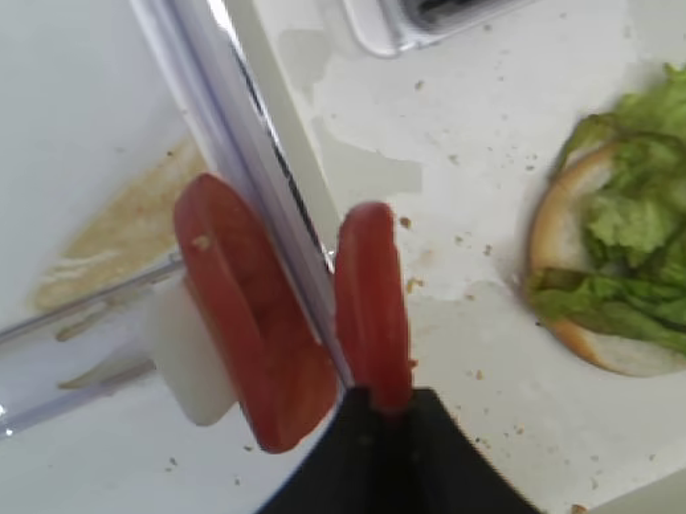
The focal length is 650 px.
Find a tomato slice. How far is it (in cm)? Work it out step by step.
Pixel: (282, 372)
Endpoints: (193, 181), (308, 430)
Size in pixels = √((308 − 193)² + (430 − 181)²) = 274 px
True size ≈ 8.4 cm
Distance = focal length × true size ÷ size in pixels = 650 × 8.4 ÷ 274 = 19.9 cm
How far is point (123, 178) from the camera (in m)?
0.207
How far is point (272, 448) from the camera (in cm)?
19.3
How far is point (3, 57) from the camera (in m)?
0.190
